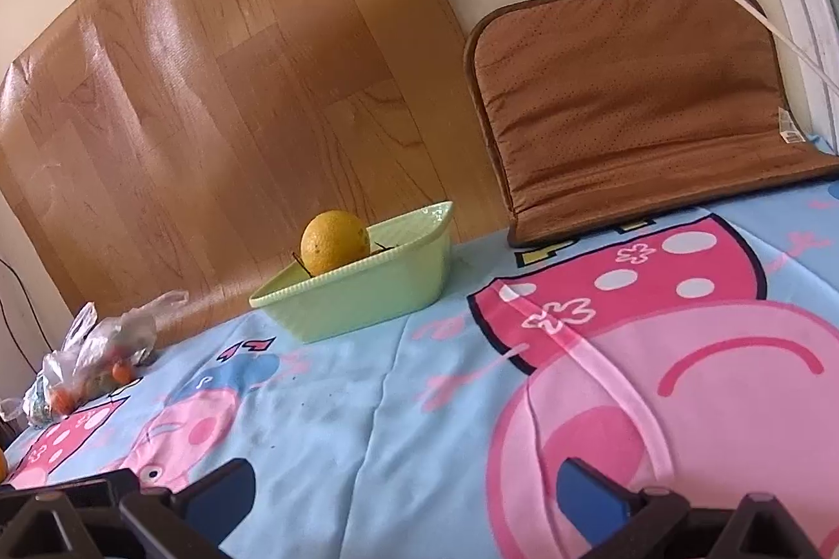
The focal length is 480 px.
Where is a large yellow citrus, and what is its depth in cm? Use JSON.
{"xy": [335, 239], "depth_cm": 40.2}
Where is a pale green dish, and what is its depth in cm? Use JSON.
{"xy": [400, 280], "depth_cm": 35.1}
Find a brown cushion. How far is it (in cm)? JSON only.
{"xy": [629, 100], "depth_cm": 42.5}
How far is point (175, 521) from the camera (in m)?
0.08
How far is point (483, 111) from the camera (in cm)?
47.3
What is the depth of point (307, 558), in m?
0.19
